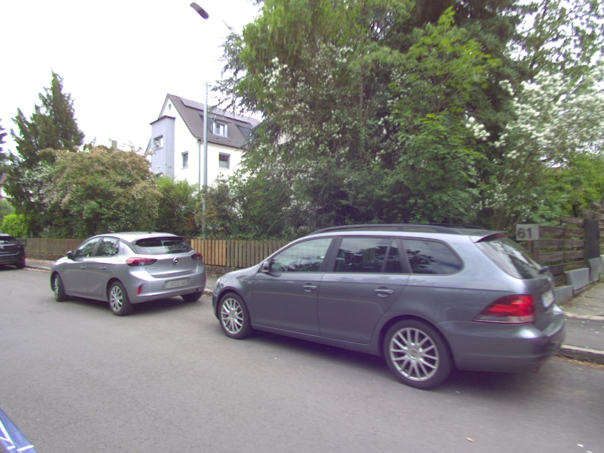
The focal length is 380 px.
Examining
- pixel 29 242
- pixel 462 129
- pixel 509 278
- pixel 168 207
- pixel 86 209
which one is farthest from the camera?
pixel 168 207

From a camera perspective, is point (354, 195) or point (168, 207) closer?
point (354, 195)

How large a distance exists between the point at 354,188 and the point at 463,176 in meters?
2.18

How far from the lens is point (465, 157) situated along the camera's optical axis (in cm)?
732

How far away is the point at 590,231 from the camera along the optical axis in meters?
7.79

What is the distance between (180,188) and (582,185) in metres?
20.4

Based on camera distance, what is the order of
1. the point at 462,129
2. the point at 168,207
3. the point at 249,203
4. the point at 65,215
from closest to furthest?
the point at 462,129
the point at 249,203
the point at 65,215
the point at 168,207

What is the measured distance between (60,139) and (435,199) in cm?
2053

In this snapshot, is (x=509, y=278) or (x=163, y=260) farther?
(x=163, y=260)

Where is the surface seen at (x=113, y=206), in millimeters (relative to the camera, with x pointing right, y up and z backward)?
(-7723, 807, -15602)

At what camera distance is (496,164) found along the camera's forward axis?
8.35 meters

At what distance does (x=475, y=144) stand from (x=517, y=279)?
16.9 ft

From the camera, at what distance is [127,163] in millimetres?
16502

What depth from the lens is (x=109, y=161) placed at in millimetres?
16524

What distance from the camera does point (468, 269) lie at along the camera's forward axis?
3.32 metres

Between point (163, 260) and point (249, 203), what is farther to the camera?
point (249, 203)

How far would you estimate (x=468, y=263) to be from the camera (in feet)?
11.0

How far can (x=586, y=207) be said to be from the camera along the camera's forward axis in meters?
7.80

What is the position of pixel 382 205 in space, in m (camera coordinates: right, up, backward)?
(1.68, 0.43, -7.94)

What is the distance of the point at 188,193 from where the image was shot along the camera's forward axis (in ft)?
82.4

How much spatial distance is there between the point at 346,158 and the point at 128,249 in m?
5.07

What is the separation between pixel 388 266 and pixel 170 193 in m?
21.3

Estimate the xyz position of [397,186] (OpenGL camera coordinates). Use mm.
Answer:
(1908, 769, -7643)
